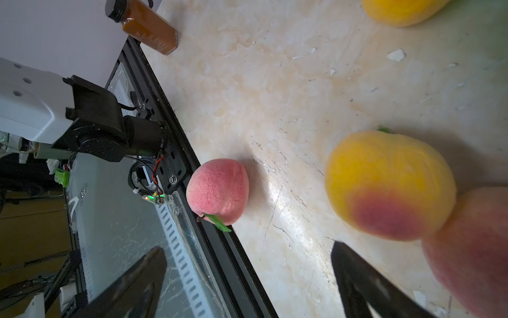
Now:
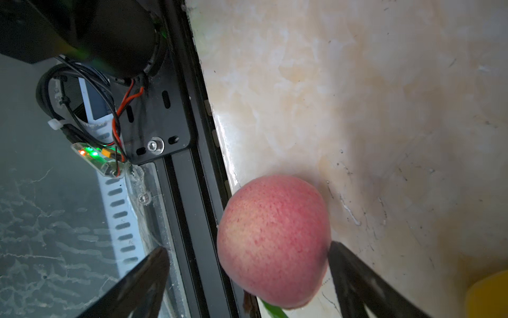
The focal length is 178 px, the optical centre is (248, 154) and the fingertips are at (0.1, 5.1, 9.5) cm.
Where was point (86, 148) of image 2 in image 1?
[148, 196]
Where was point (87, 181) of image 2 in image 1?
[153, 216]
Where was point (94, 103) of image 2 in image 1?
[149, 174]
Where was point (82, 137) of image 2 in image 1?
[146, 193]
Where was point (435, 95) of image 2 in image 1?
[280, 82]
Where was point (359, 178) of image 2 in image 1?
[264, 145]
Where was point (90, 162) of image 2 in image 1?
[149, 200]
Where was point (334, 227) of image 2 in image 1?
[263, 179]
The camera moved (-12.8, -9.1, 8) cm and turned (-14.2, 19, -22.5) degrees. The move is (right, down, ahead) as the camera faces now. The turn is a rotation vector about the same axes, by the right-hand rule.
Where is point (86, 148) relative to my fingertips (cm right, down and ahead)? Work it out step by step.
In image 1: (148, 196)
Lens distortion: small, but non-square pixels can throw off triangulation
Estimated depth ≈ 16.9 cm
Right of the camera ≈ -15.4 cm
Down from the camera ≈ -0.4 cm
Offset = (right, down, depth) - fingertips = (-15.4, -0.4, 16.9) - (0.1, 5.1, 9.5) = (-15.5, -5.5, 7.4) cm
If I closed now, would that point be between the fingertips? no
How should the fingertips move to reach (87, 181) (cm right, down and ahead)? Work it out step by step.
In image 1: (153, 216)
Lens distortion: small, but non-square pixels can throw off triangulation
Estimated depth ≈ 19.0 cm
Right of the camera = (x - centre x) × depth / focal length = (87 - 248) × 19.0 / 178 = -17.2 cm
Down from the camera = (y - centre y) × depth / focal length = (181 - 154) × 19.0 / 178 = 2.9 cm
Offset = (right, down, depth) - fingertips = (-17.2, 2.9, 19.0) - (0.1, 5.1, 9.5) = (-17.3, -2.2, 9.5) cm
If I closed now, would that point be between the fingertips? no
